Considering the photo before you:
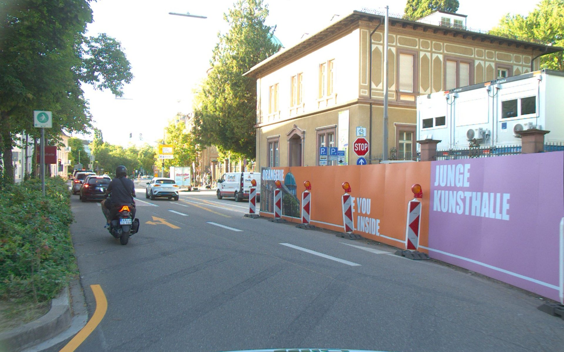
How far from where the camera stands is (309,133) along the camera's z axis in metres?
32.7

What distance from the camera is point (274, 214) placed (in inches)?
713

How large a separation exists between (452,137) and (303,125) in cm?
1292

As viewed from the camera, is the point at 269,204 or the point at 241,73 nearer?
the point at 269,204

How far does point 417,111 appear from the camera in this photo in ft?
81.4

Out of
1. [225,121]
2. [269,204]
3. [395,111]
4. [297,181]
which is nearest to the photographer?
[297,181]

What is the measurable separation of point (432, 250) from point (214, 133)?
33.8 meters

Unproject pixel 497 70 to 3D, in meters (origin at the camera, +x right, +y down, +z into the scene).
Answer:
(14.07, -6.54, 31.63)

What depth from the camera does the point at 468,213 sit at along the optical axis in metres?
8.77

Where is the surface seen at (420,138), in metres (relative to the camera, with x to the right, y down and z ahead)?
(6.99, -1.75, 24.71)

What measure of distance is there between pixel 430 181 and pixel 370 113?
17.5 metres

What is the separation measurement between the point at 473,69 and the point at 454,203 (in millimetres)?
24156

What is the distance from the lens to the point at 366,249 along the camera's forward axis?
10943 mm

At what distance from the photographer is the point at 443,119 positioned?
25.6m

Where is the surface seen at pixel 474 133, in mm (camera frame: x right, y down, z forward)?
(8333, -1698, 21010)

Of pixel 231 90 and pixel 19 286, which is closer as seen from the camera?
pixel 19 286

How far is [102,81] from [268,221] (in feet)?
36.0

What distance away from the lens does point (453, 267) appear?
350 inches

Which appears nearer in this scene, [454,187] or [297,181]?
[454,187]

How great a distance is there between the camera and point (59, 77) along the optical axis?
17729 millimetres

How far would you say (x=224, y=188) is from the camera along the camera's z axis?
34.3 meters

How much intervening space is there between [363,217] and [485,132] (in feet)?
33.6

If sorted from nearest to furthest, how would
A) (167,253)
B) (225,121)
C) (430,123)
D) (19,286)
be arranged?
1. (19,286)
2. (167,253)
3. (430,123)
4. (225,121)
